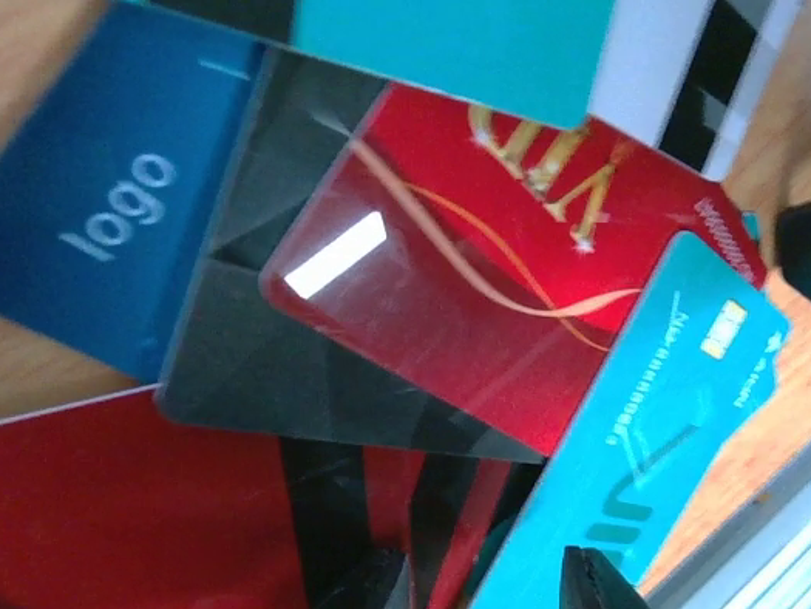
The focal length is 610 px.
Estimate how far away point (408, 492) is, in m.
0.091
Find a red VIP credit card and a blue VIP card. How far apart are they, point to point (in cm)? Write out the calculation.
Red VIP credit card: pixel (476, 251), depth ≈ 7.9 cm
Blue VIP card: pixel (105, 186), depth ≈ 5.6 cm
Offset across the image ≈ 3.5 cm
Depth offset = 7.9 - 5.6 = 2.3 cm
Total distance = √(offset across the image² + depth offset²) = √(3.5² + 2.3²) = 4.2 cm
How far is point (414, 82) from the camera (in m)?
0.064
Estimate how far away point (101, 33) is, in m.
0.052
